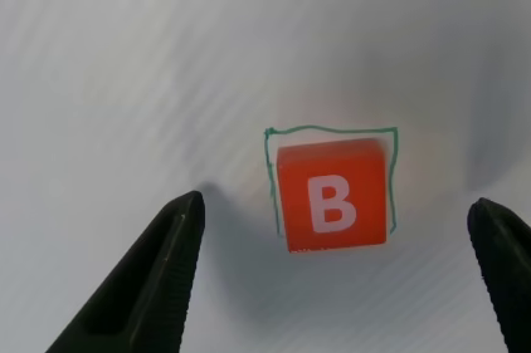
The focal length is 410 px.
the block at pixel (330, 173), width Around 29 mm across.
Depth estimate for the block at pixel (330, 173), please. Depth: 112 mm.
